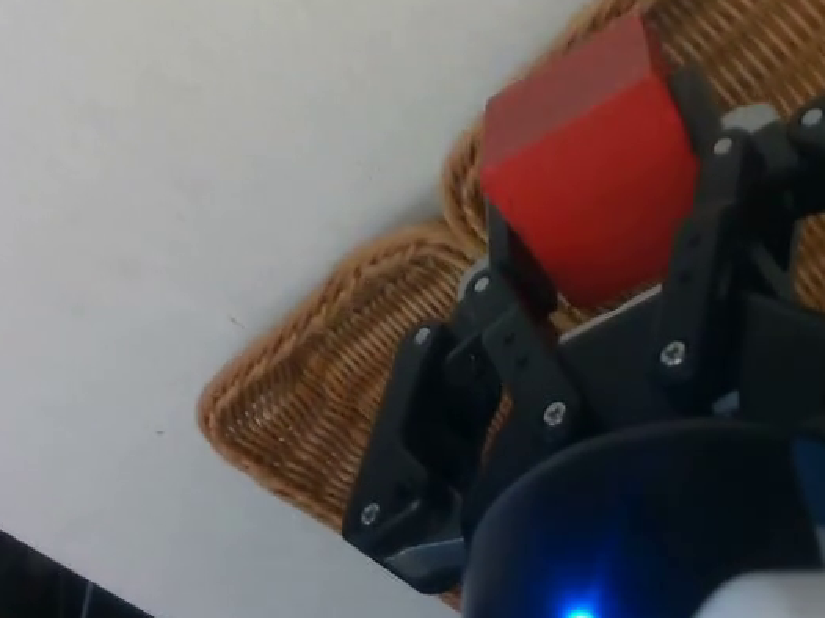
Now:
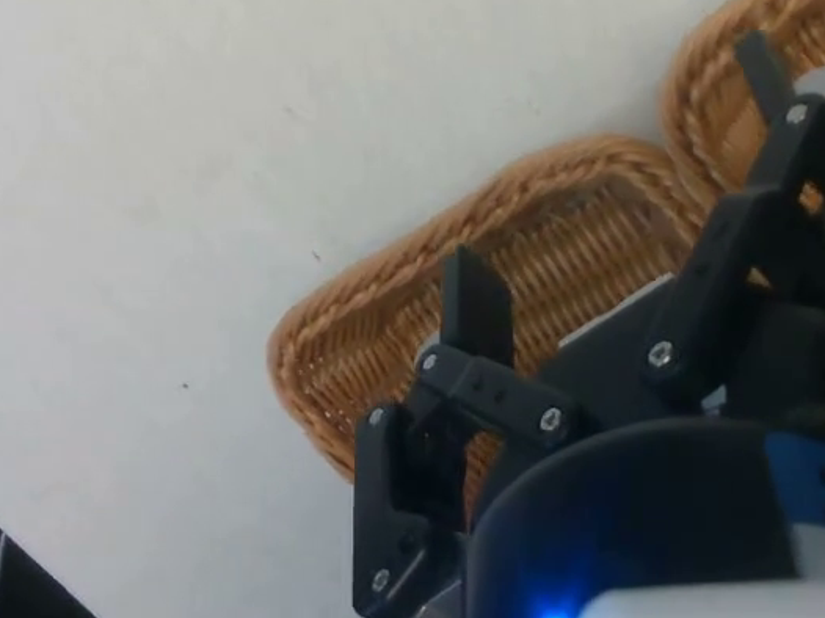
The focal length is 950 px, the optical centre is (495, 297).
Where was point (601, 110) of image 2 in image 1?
[431, 175]
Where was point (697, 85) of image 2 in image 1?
[464, 185]
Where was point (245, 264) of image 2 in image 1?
[178, 333]
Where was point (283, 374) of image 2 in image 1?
[213, 434]
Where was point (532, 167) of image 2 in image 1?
[359, 258]
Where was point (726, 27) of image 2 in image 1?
[474, 140]
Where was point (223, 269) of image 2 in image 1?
[161, 339]
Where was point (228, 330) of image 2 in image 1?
[180, 384]
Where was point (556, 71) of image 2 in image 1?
[384, 150]
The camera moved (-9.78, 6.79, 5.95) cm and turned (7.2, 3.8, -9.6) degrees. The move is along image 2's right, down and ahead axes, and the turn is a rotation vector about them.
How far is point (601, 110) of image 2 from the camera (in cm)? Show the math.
In image 1: (431, 175)
Lens distortion: small
Corrected for the turn = (431, 175) rotated by (-7.2, -3.8, 9.6) degrees = (380, 280)
Shift in x = 380 - 601 = -221 px
Pixels from centre = 380 - 495 = -115 px
Depth = (focal length * move right - pixels from centre * move ahead) / shift = (950 * (-9.78) - (-115) * 5.95) / (-221) = (-9291 - (-684.25)) / (-221) = -8606.75 / (-221) = 38.9 cm
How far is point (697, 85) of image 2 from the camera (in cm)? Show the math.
In image 1: (464, 185)
Lens distortion: small
Corrected for the turn = (464, 185) rotated by (-7.2, -3.8, 9.6) degrees = (410, 295)
Shift in x = 410 - 697 = -287 px
Pixels from centre = 410 - 495 = -85 px
Depth = (focal length * move right - pixels from centre * move ahead) / shift = (950 * (-9.78) - (-85) * 5.95) / (-287) = (-9291 - (-505.75)) / (-287) = -8785.25 / (-287) = 30.6 cm
